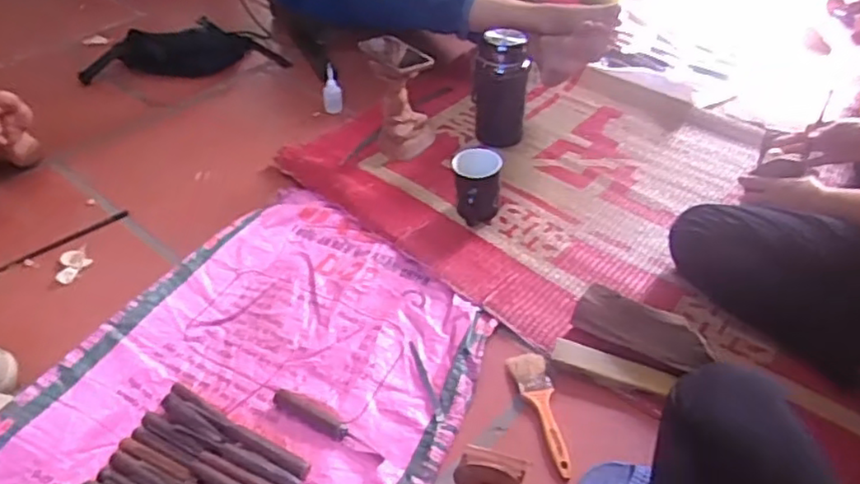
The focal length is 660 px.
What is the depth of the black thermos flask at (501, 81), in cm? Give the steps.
Edges: (507, 29), (493, 147)
Real span ≈ 22.9 cm
Apparent span = √((507 − 493)² + (147 − 29)²) = 119 px
Distance = focal length × real span / apparent span = 660 × 22.9 / 119 = 127.0 cm
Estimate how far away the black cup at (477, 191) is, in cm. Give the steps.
Edges: (475, 147), (484, 223)
Real span ≈ 13.0 cm
Apparent span = √((484 − 475)² + (223 − 147)²) = 77 px
Distance = focal length × real span / apparent span = 660 × 13.0 / 77 = 111.4 cm
